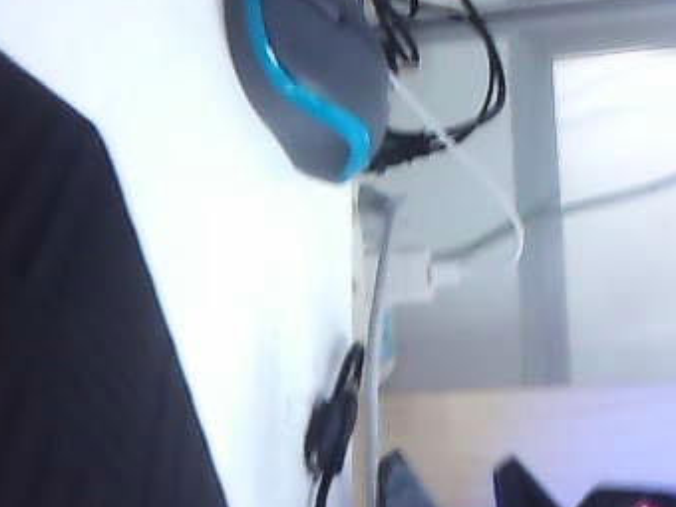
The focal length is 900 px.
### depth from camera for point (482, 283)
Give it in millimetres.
696 mm

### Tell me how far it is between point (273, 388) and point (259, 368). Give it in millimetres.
13 mm

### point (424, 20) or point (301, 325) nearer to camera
point (301, 325)

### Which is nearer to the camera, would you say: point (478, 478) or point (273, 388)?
point (273, 388)

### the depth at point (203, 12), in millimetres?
238 mm

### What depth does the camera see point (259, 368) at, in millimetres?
256 mm

